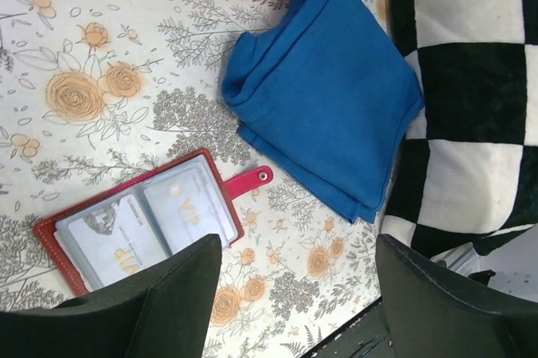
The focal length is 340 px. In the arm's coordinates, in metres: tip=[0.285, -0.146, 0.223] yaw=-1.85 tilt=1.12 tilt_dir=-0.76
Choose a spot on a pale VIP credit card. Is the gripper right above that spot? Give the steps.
Pale VIP credit card: pixel (113, 233)
Going straight down, the gripper lands at: (141, 222)
Gap right in the image: about -0.023 m
Gap up in the image: about -0.009 m
Image right, in the arm's axes = (cos(yaw), sin(yaw)) = (cos(-1.85), sin(-1.85)) = (-0.276, -0.961)
Image up, in the arm's axes = (-sin(yaw), cos(yaw)) = (0.961, -0.276)
Move = gap right * image right + gap up * image up = -0.023 * (-0.276, -0.961) + (-0.009) * (0.961, -0.276) = (-0.002, 0.025) m
New position = tip + move = (0.285, -0.146) + (-0.002, 0.025) = (0.283, -0.121) m
Length of the move = sqrt((-0.002)^2 + 0.025^2) = 0.025 m
Lined up (within 0.02 m)? 0.025 >= 0.02, so no
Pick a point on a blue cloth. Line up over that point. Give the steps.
Blue cloth: pixel (320, 87)
Going straight down, the gripper lands at: (141, 222)
Gap right in the image: about 0.197 m
Gap up in the image: about 0.162 m
Image right, in the arm's axes = (cos(yaw), sin(yaw)) = (cos(-1.85), sin(-1.85)) = (-0.276, -0.961)
Image up, in the arm's axes = (-sin(yaw), cos(yaw)) = (0.961, -0.276)
Move = gap right * image right + gap up * image up = 0.197 * (-0.276, -0.961) + 0.162 * (0.961, -0.276) = (0.101, -0.234) m
New position = tip + move = (0.285, -0.146) + (0.101, -0.234) = (0.386, -0.380) m
Length of the move = sqrt(0.101^2 + (-0.234)^2) = 0.255 m
Lined up to begin with (within 0.02 m)? 0.255 >= 0.02, so no
